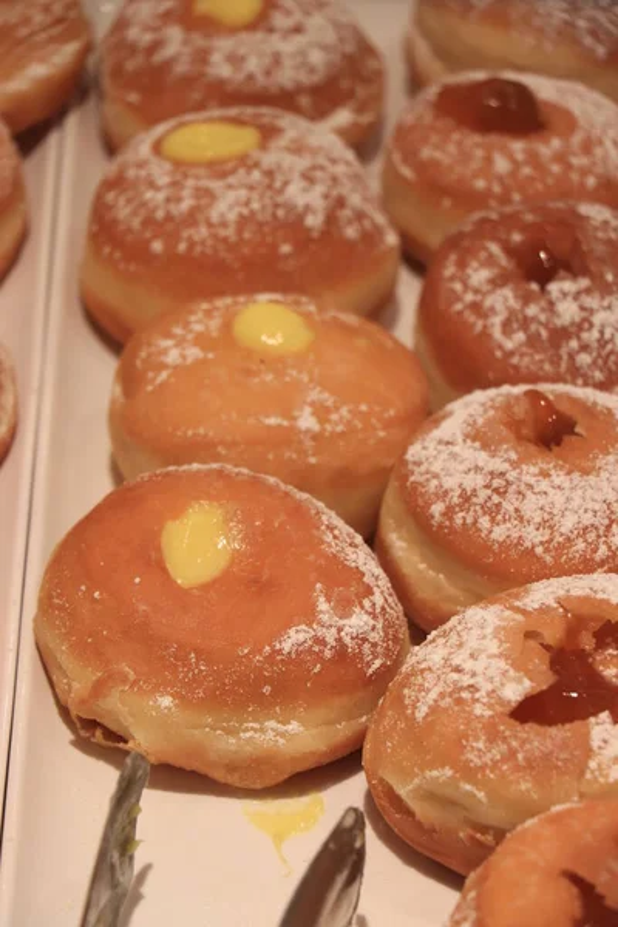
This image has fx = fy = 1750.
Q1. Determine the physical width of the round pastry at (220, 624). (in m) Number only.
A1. 0.084

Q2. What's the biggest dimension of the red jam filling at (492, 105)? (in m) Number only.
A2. 0.033

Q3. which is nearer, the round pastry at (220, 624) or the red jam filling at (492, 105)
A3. round pastry

